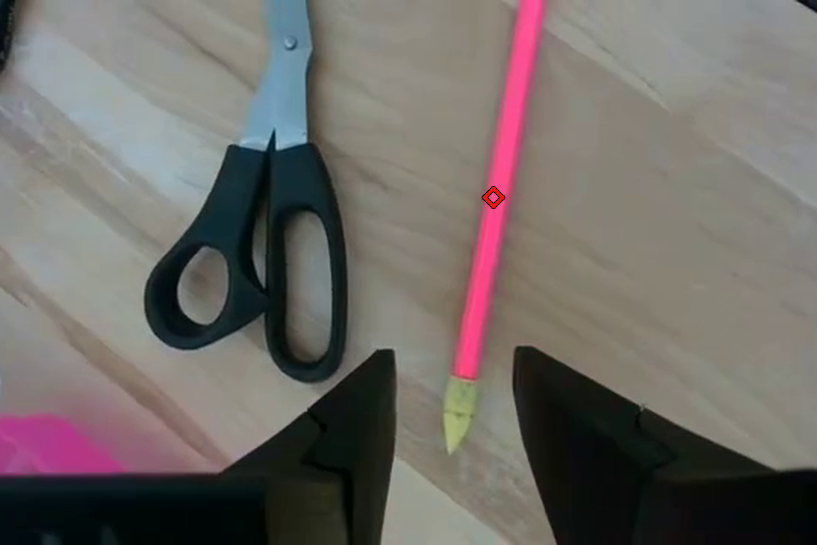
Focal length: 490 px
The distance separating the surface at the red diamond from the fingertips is 0.061 m.
